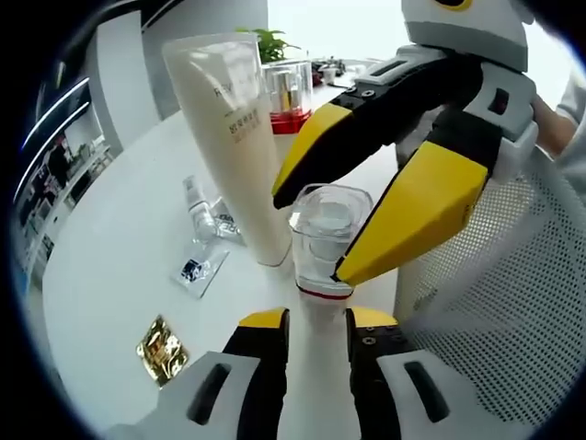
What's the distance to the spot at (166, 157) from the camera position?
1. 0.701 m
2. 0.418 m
2

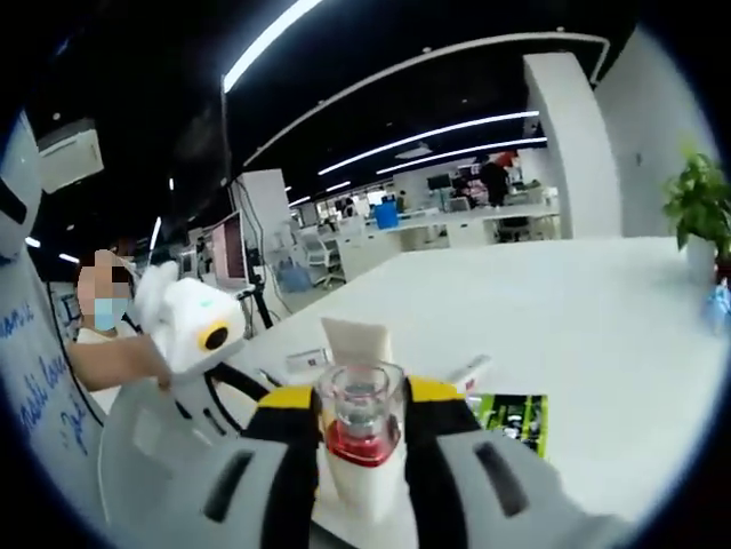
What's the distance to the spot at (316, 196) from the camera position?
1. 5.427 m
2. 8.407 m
1

